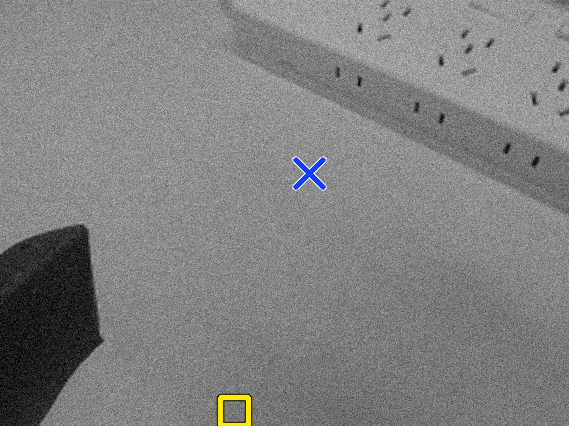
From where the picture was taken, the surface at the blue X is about 9 inches away.
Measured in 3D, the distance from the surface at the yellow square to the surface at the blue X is 4 inches.
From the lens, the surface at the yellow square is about 7 inches away.
